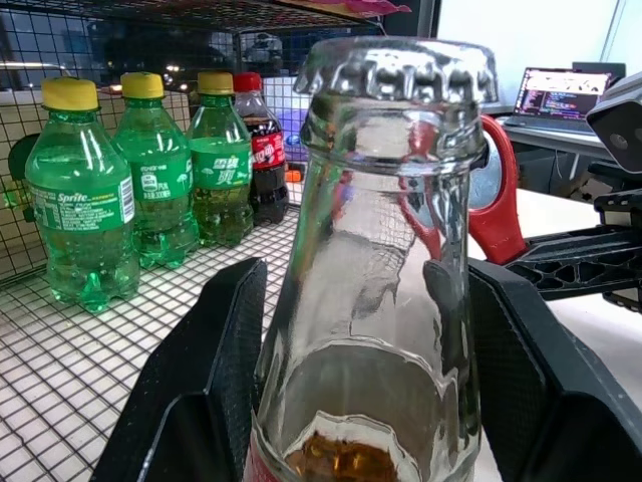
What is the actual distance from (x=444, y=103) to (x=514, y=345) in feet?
0.141

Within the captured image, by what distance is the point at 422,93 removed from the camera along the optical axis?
2.58 inches

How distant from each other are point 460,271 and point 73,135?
0.870ft

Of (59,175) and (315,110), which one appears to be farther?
(59,175)

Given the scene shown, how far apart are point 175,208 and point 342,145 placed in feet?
0.957

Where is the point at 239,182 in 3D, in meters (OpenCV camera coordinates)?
(-0.076, -0.057, 0.371)

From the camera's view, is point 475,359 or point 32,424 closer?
point 475,359

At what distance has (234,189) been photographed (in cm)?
37.2

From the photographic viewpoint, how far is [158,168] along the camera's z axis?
1.022ft

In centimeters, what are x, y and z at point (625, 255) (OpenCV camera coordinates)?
(13.4, 0.5, 17.1)

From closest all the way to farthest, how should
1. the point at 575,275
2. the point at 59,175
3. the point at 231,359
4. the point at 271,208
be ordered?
the point at 231,359
the point at 575,275
the point at 59,175
the point at 271,208

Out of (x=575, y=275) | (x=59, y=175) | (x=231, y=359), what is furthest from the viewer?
(x=59, y=175)

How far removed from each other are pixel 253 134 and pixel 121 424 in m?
0.371

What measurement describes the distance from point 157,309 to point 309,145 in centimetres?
26.3

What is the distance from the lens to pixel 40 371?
0.237 metres

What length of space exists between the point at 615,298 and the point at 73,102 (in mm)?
321

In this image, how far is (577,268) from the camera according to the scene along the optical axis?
171 mm

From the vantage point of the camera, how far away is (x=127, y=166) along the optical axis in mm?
282

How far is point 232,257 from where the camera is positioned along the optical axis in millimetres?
383

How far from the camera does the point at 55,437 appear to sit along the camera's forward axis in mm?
196

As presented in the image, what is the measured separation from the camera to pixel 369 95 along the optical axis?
0.219ft

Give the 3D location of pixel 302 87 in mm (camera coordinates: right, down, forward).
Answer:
(-3, -29, 74)

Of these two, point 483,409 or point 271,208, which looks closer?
point 483,409
